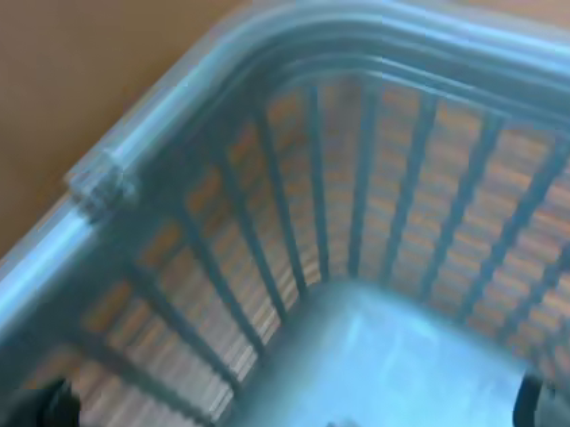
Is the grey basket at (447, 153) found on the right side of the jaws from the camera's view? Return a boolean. true
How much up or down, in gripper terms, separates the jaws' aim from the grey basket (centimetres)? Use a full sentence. For the arm to point straight at the grey basket, its up/down shift in the gripper's own frame is 0.8 cm up.
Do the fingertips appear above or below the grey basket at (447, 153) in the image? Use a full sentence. In the image, the fingertips are below the grey basket at (447, 153).
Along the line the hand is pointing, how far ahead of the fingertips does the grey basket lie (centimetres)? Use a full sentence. The gripper's remaining advance to be level with the grey basket is 17.9 cm.
